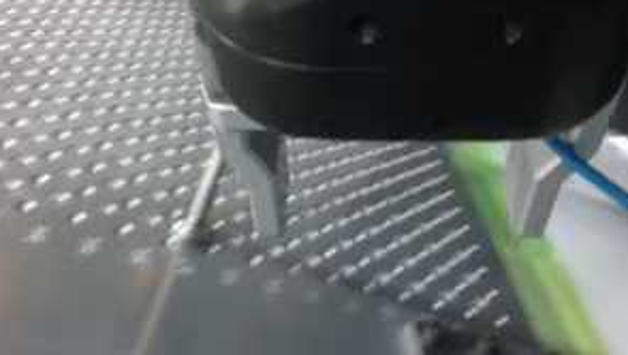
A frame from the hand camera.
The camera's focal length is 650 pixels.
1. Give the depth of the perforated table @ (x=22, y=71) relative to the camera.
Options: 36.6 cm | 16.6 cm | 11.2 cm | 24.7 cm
36.6 cm
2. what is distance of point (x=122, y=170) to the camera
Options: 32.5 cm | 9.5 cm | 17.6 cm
32.5 cm
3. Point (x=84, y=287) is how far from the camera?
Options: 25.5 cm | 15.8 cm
25.5 cm
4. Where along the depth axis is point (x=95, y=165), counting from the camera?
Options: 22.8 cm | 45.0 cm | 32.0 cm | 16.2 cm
32.0 cm
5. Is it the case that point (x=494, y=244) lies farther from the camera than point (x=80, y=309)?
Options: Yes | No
Yes
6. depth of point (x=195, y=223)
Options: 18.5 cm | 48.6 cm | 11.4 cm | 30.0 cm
30.0 cm
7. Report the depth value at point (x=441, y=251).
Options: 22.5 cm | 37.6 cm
37.6 cm
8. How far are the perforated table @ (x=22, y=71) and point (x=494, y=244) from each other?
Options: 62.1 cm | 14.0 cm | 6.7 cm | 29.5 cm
29.5 cm
